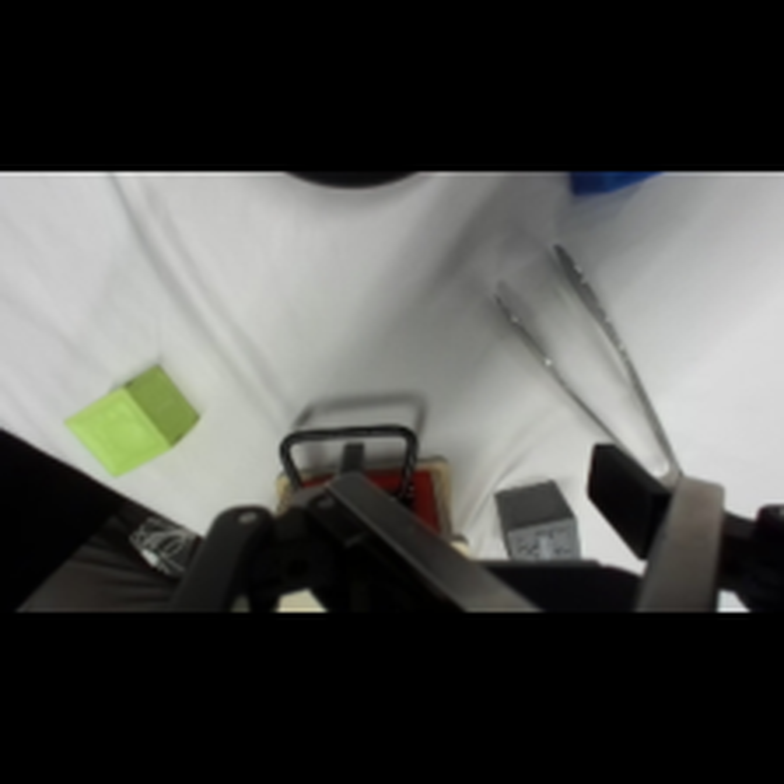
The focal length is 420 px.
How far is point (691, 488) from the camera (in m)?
0.103
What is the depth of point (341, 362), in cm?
34.5
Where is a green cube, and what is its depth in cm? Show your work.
Pixel: (141, 421)
Edge pixels: (116, 394), (155, 456)
Apparent size = √((155 − 116)² + (456 − 394)²) = 73 px
Actual size ≈ 5.3 cm
Distance = focal length × actual size / apparent size = 420 × 5.3 / 73 = 30.5 cm
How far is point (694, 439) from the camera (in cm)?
37.1
